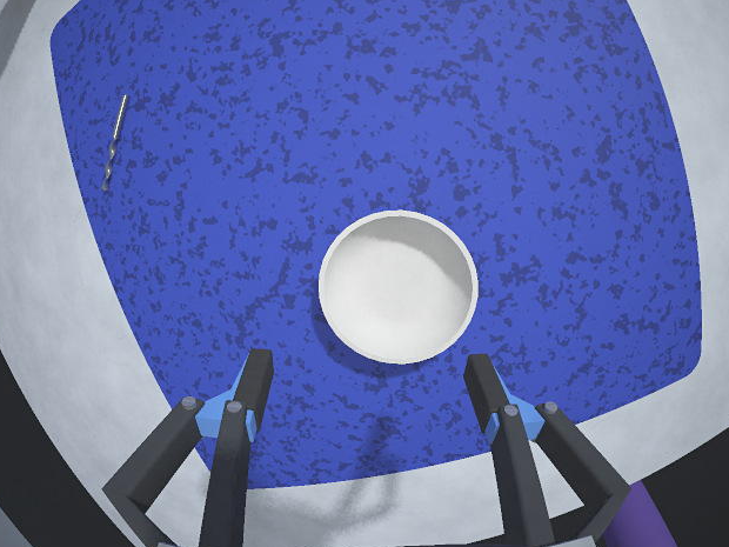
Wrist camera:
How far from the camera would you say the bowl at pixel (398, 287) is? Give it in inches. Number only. 8.5
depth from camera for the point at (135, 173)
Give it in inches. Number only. 8.9
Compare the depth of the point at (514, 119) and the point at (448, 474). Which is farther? point at (448, 474)
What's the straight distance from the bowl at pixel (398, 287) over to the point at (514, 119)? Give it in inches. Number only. 4.6
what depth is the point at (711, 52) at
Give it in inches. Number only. 5.9
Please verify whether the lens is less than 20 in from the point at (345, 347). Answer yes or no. Yes.
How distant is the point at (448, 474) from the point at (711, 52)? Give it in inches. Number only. 14.1
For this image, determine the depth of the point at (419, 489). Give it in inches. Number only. 10.2
